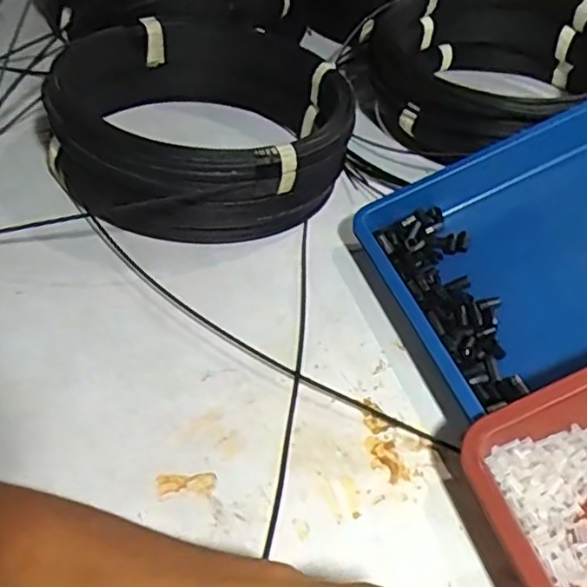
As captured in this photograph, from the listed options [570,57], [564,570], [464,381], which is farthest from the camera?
[570,57]

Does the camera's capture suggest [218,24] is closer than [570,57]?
Yes

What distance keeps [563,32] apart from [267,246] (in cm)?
48.5

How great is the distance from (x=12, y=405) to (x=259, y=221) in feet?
0.763

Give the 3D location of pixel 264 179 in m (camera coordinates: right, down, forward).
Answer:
(-0.023, -0.089, 0.502)

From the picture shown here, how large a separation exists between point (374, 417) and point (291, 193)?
20.0cm

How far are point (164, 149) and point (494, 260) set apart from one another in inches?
10.54

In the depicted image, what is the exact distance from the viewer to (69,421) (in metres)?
0.402

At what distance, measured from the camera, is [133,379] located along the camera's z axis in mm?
430

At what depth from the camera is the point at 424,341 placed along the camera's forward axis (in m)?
0.473

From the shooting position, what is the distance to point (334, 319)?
490 mm

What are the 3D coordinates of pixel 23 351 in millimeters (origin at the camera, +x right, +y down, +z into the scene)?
(-179, 38, 434)

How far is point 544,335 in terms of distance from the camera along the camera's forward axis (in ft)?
1.490

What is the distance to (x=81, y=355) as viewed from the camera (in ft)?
1.441

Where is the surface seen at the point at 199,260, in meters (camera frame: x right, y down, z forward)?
(-0.076, -0.027, 0.526)

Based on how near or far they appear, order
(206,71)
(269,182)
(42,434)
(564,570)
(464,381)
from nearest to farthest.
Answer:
1. (564,570)
2. (42,434)
3. (464,381)
4. (269,182)
5. (206,71)

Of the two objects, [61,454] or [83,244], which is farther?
[83,244]

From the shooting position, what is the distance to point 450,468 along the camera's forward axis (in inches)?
16.01

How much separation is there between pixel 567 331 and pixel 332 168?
23.2 centimetres

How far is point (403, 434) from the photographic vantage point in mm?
420

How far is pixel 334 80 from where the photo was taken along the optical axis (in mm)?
619

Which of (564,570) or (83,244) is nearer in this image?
(564,570)

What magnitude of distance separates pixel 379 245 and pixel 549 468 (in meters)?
0.219
